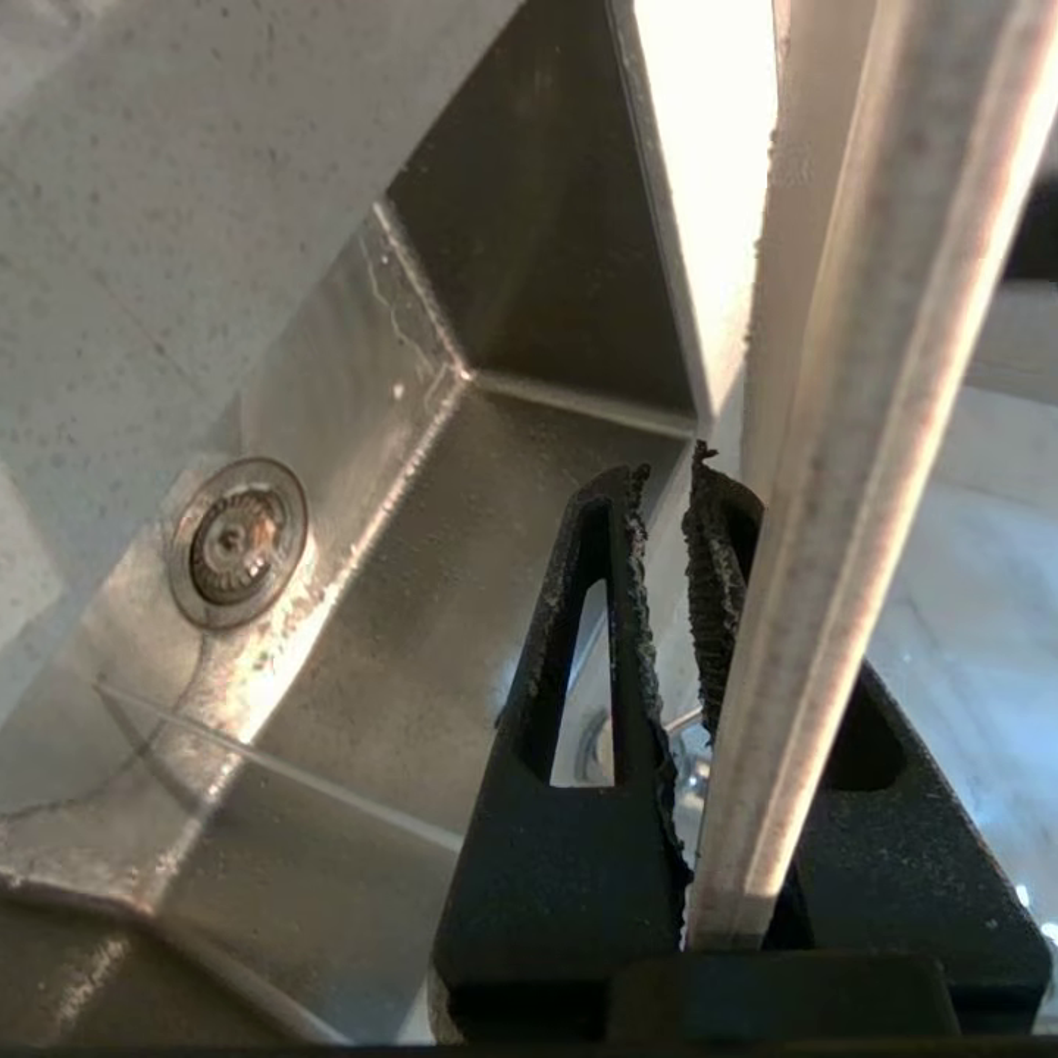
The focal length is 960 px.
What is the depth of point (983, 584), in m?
0.73
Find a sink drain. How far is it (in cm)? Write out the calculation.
Pixel: (235, 548)
Opposite edges: (191, 619), (283, 466)
Apparent size = √((283 − 191)² + (619 − 466)²) = 179 px
Physical size ≈ 11.5 cm
Distance = focal length × physical size ÷ apparent size = 960 × 11.5 ÷ 179 = 61.7 cm
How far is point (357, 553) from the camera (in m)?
0.73
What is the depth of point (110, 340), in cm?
24.4
